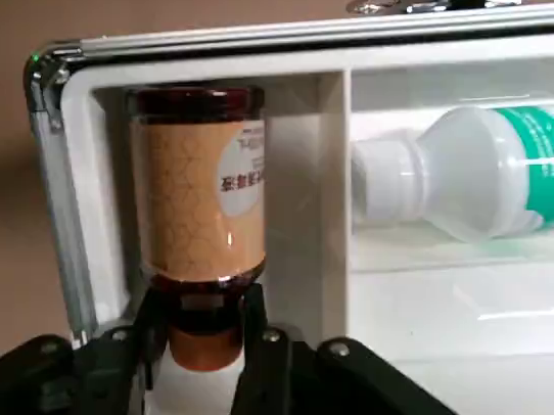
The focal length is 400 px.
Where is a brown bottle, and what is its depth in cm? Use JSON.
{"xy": [198, 136], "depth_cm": 10.5}
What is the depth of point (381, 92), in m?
0.15
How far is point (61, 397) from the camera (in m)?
0.09
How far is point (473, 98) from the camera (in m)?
0.15
